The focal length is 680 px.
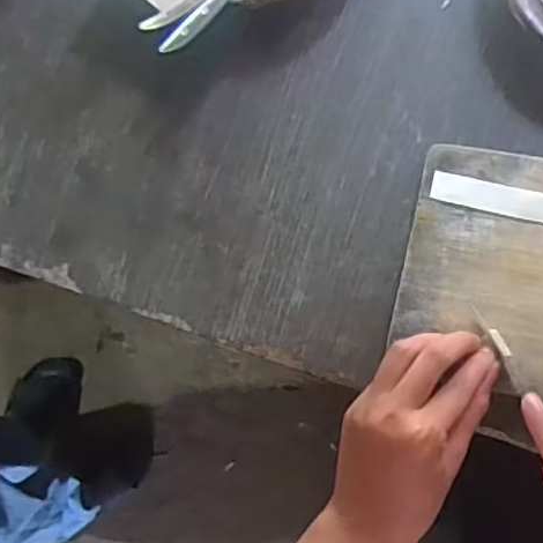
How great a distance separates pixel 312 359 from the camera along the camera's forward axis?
0.47m

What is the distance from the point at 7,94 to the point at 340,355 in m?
0.33

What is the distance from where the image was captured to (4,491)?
3.838 ft

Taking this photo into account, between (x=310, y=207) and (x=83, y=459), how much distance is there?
1194 millimetres

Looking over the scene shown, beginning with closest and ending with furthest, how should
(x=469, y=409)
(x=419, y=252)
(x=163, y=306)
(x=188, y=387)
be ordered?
(x=469, y=409) < (x=419, y=252) < (x=163, y=306) < (x=188, y=387)

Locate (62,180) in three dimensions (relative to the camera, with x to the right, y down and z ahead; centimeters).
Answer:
(-15.1, -6.5, 54.0)

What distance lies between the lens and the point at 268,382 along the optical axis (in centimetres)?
146.7

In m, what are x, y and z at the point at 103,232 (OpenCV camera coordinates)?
(-0.120, -0.026, 0.525)

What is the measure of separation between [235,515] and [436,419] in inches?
47.27

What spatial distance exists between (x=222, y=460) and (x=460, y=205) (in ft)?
3.75

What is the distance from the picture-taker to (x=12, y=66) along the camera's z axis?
1.868ft

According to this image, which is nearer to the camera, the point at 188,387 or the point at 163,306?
the point at 163,306

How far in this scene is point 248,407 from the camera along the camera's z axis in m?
1.47

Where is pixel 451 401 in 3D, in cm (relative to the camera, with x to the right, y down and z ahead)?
(10.8, 7.8, 39.2)

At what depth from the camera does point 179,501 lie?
147.7 cm

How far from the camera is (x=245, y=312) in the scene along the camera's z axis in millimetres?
488

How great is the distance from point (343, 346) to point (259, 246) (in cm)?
9.4

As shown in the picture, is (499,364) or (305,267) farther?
(305,267)

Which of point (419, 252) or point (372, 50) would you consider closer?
point (419, 252)

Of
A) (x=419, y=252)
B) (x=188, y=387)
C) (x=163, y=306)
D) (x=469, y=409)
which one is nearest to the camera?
(x=469, y=409)

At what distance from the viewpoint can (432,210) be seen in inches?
17.95

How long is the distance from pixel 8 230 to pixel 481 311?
1.160ft

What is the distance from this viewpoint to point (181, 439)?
147.1 centimetres
